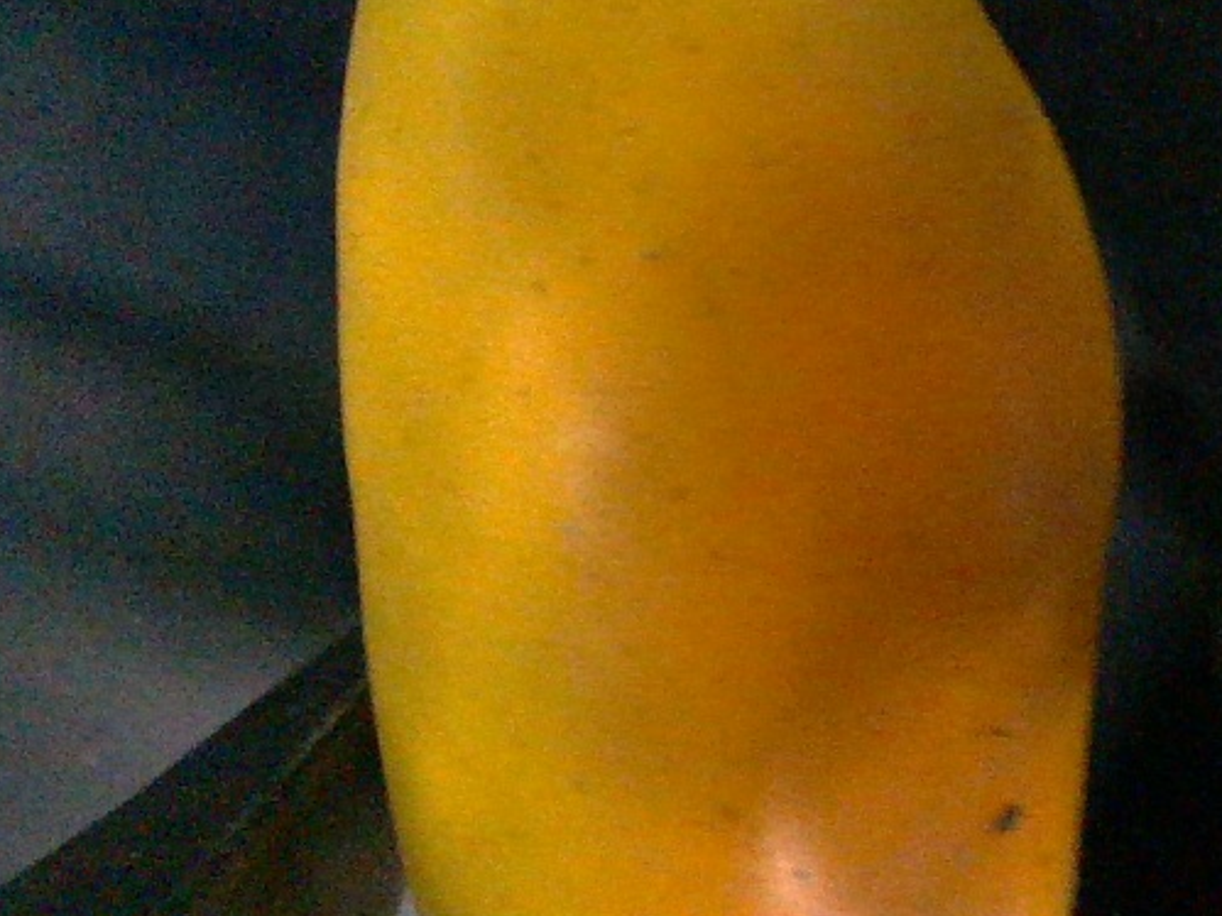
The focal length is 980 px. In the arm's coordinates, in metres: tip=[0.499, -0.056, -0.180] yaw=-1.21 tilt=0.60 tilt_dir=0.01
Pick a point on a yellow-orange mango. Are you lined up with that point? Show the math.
Yellow-orange mango: pixel (723, 420)
Spot straight below the gripper: (836, 600)
Offset right in the image ≈ -0.020 m
Offset up in the image ≈ 0.018 m
Image right, in the arm's axes = (cos(yaw), sin(yaw)) = (cos(-1.21), sin(-1.21)) = (0.353, -0.936)
Image up, in the arm's axes = (-sin(yaw), cos(yaw)) = (0.936, 0.353)
Move = offset right * image right + offset up * image up = -0.020 * (0.353, -0.936) + 0.018 * (0.936, 0.353) = (0.010, 0.025) m
New position = tip + move = (0.499, -0.056) + (0.010, 0.025) = (0.509, -0.031) m
Length of the move = sqrt(0.010^2 + 0.025^2) = 0.027 m
Lined up (within 0.02 m)? 0.027 >= 0.02, so no
